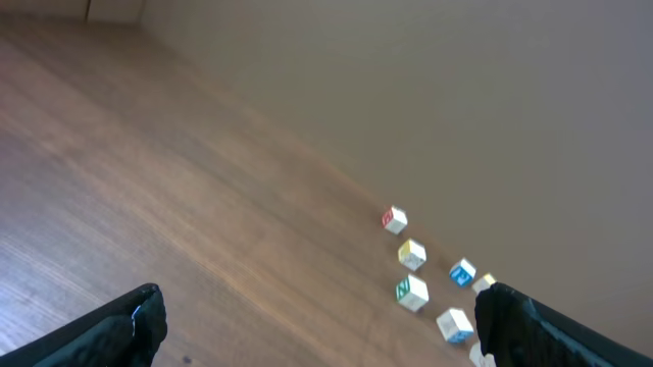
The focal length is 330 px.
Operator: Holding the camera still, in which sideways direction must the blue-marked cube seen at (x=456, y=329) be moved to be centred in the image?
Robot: Left
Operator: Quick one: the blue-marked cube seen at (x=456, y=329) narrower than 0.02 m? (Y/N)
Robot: N
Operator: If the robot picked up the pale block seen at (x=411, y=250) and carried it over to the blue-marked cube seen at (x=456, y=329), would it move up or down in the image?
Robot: Down
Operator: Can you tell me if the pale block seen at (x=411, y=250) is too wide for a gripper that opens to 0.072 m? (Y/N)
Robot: N
